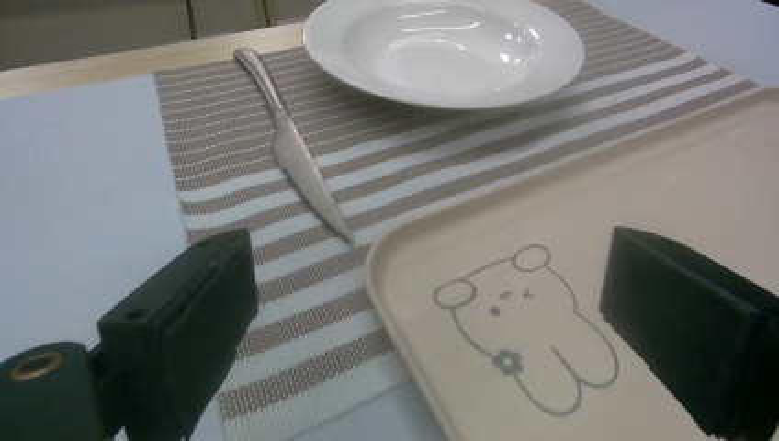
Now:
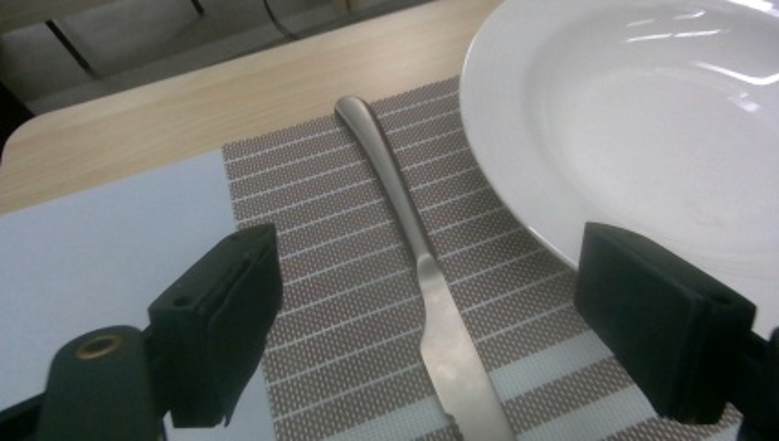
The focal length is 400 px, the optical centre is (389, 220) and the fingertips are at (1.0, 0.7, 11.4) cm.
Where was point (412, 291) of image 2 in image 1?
[272, 128]
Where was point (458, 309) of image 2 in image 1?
[299, 133]
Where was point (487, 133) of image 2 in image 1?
[322, 54]
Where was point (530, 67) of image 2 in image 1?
[348, 29]
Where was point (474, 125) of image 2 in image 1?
[314, 51]
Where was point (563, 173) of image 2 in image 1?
[368, 72]
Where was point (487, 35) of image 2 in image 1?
[318, 15]
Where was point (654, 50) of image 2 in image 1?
[418, 24]
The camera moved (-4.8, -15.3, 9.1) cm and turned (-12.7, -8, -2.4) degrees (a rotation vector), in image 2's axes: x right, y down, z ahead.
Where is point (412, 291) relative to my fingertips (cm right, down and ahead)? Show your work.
Match in image 1: (272, 128)
Lens distortion: small
With the camera's turn undone = (272, 128) rotated by (12.7, 8, 2.4) degrees = (330, 28)
Shift in y = 28 - 291 = -263 px
Pixels from centre = 28 - 220 = -192 px
Depth = (focal length * move down - pixels from centre * move ahead) / shift = (400 * (-15.3) - (-192) * 9.1) / (-263) = (-6120 - (-1747.2)) / (-263) = -4372.8 / (-263) = 16.6 cm
Right of the camera = (x - centre x) * depth / focal length = (412 - 389) * 16.6 / 400 = 1.0 cm
Down from the camera = (y - centre y) * depth / focal length = (291 - 220) * 16.6 / 400 = 2.9 cm
From the fingertips = (right, down, depth) - fingertips = (1.0, 2.9, 16.6) - (1.0, 0.7, 11.4) = (0.0, 2.2, 5.2) cm
Is that point where the fingertips would close? no
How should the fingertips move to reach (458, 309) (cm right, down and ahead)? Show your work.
Match in image 1: (299, 133)
Lens distortion: small
With the camera's turn undone = (299, 133) rotated by (12.7, 8, 2.4) degrees = (358, 34)
Shift in y = 34 - 309 = -275 px
Pixels from centre = 34 - 220 = -186 px
Depth = (focal length * move down - pixels from centre * move ahead) / shift = (400 * (-15.3) - (-186) * 9.1) / (-275) = (-6120 - (-1692.6)) / (-275) = -4427.4 / (-275) = 16.1 cm
Right of the camera = (x - centre x) * depth / focal length = (458 - 389) * 16.1 / 400 = 2.8 cm
Down from the camera = (y - centre y) * depth / focal length = (309 - 220) * 16.1 / 400 = 3.6 cm
From the fingertips = (right, down, depth) - fingertips = (2.8, 3.6, 16.1) - (1.0, 0.7, 11.4) = (1.8, 2.9, 4.7) cm
Is that point where the fingertips would close? no
